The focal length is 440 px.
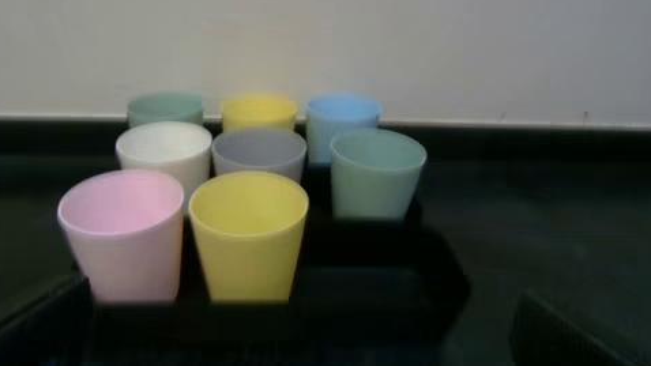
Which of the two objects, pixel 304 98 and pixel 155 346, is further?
pixel 304 98

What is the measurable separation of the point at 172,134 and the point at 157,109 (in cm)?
7.7

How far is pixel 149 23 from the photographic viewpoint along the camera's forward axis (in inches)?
16.95

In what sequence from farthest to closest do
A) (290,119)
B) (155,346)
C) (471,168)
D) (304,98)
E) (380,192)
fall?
(471,168) > (304,98) > (290,119) > (380,192) > (155,346)

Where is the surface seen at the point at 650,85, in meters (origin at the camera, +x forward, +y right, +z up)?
(0.544, 0.371, 0.113)

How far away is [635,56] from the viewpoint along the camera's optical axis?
1.718ft

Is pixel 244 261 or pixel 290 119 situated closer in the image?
pixel 244 261

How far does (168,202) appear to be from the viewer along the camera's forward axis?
28.2 cm

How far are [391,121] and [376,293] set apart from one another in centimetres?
23.8

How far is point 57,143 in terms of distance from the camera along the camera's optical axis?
464 millimetres

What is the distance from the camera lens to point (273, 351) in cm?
28.3

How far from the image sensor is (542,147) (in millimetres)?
547

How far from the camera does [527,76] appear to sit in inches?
20.34

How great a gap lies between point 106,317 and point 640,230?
0.477 metres

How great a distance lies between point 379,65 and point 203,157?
241 millimetres

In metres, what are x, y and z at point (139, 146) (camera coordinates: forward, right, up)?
(0.352, -0.154, 0.030)

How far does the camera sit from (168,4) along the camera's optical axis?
0.425m

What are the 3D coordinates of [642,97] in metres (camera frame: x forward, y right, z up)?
(0.550, 0.367, 0.101)

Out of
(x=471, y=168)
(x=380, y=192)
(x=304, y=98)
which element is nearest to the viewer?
(x=380, y=192)

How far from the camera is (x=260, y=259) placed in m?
0.254

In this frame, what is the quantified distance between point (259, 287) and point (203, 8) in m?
0.301

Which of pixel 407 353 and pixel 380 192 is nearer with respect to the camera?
pixel 407 353

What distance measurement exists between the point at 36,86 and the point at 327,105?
1.036 feet
